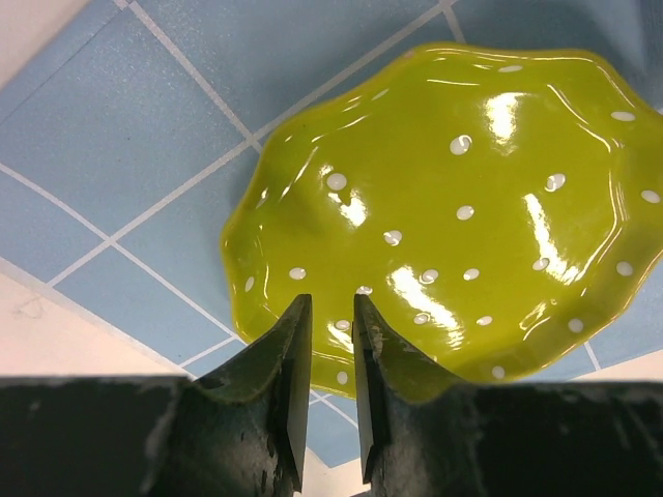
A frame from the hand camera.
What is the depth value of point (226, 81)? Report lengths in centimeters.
The depth is 13.9 cm.
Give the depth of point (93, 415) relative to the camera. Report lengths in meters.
Point (93, 415) sits about 0.032 m away.
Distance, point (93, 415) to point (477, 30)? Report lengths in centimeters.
The distance is about 15.0 cm.
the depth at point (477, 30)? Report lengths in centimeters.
Estimated at 13.5 cm.
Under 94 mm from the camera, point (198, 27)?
nope
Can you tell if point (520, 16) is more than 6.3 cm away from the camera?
yep
